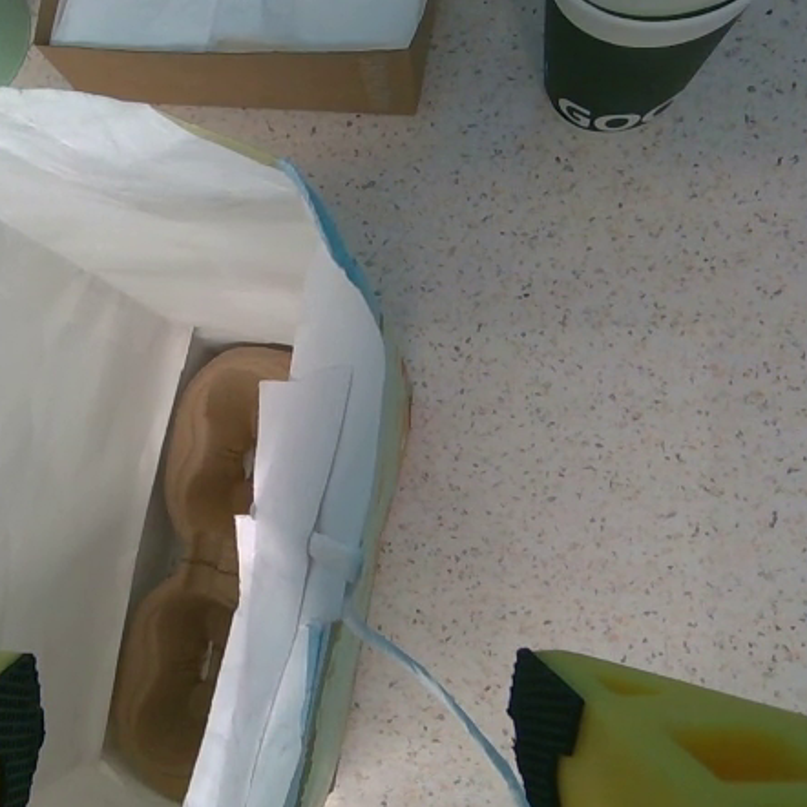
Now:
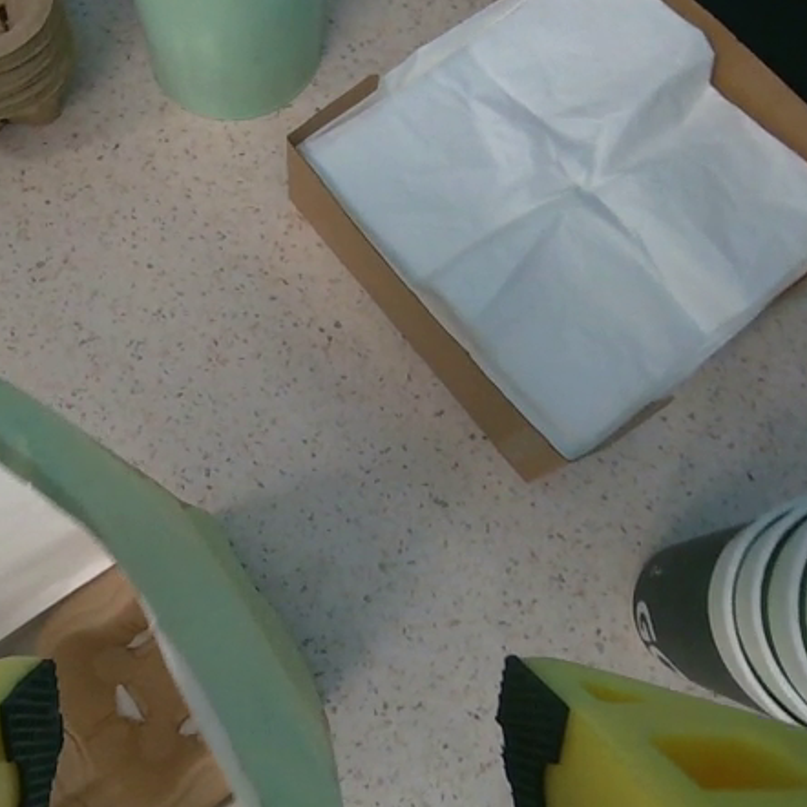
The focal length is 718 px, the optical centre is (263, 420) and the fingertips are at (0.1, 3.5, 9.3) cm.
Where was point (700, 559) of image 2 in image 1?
[557, 22]
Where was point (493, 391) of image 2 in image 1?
[318, 57]
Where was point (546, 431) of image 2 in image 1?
[378, 46]
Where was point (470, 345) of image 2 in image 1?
[273, 46]
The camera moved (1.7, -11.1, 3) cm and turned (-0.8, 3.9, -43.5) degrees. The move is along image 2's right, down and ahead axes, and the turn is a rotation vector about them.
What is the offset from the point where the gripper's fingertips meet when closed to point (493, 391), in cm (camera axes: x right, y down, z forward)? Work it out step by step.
Same point in image 1: (318, 57)
Lens distortion: small
Without the rotation = (318, 57) rotated by (0.8, -3.9, 43.5) degrees = (510, 170)
Shift in y = 170 - 391 = -221 px
Pixels from centre = 170 - 420 = -250 px
Depth = (focal length × move down - pixels from centre × move ahead) / shift = (718 × (-11.1) - (-250) × 3) / (-221) = (-7969.8 - (-750)) / (-221) = -7219.8 / (-221) = 32.7 cm
Right of the camera = (x - centre x) × depth / focal length = (493 - 263) × 32.7 / 718 = 10.5 cm
Down from the camera = (y - centre y) × depth / focal length = (391 - 420) × 32.7 / 718 = -1.3 cm
From the fingertips = (right, down, depth) - fingertips = (10.5, -1.3, 32.7) - (0.1, 3.5, 9.3) = (10.4, -4.8, 23.4) cm
Between the fingers? no
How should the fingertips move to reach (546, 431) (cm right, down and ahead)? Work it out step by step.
Same point in image 1: (378, 46)
Lens distortion: small
Without the rotation = (378, 46) rotated by (0.8, -3.9, 43.5) degrees = (559, 204)
Shift in y = 204 - 431 = -227 px
Pixels from centre = 204 - 420 = -216 px
Depth = (focal length × move down - pixels from centre × move ahead) / shift = (718 × (-11.1) - (-216) × 3) / (-227) = (-7969.8 - (-648)) / (-227) = -7321.8 / (-227) = 32.3 cm
Right of the camera = (x - centre x) × depth / focal length = (546 - 263) × 32.3 / 718 = 12.7 cm
Down from the camera = (y - centre y) × depth / focal length = (431 - 420) × 32.3 / 718 = 0.5 cm
From the fingertips = (right, down, depth) - fingertips = (12.7, 0.5, 32.3) - (0.1, 3.5, 9.3) = (12.6, -3.0, 23.0) cm
Between the fingers? no
